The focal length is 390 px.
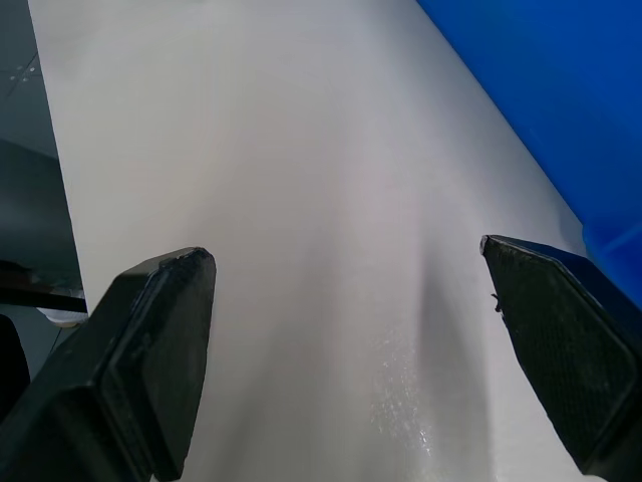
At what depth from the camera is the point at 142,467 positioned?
2.38 inches

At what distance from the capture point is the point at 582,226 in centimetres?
13.7

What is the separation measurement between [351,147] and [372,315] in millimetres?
79

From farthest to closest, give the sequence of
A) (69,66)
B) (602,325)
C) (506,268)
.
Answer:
(69,66) > (506,268) > (602,325)

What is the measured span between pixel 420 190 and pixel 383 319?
0.059m

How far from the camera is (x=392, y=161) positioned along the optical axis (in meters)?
0.173

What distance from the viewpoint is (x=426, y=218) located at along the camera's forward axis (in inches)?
6.19

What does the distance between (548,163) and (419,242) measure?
0.180ft

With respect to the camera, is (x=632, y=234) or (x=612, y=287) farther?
(x=632, y=234)

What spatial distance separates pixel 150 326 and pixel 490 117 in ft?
0.569

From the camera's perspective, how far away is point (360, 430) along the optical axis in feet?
0.403

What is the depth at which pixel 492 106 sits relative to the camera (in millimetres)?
184

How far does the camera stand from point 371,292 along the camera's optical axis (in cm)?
14.4

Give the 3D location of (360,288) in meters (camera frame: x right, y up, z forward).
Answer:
(0.015, -0.019, 0.145)

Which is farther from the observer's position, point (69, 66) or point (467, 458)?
point (69, 66)

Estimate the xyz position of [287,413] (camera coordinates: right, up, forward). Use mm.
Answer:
(-11, -56, 124)

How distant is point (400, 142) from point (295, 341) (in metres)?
0.101

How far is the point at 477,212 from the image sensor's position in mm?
157

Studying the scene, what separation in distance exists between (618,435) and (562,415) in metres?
0.011

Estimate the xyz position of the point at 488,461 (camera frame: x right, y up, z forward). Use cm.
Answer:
(5.0, -6.7, 11.6)

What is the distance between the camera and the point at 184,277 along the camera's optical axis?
0.076 metres

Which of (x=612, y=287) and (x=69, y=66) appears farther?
(x=69, y=66)

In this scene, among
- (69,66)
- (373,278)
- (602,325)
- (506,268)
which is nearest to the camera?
(602,325)
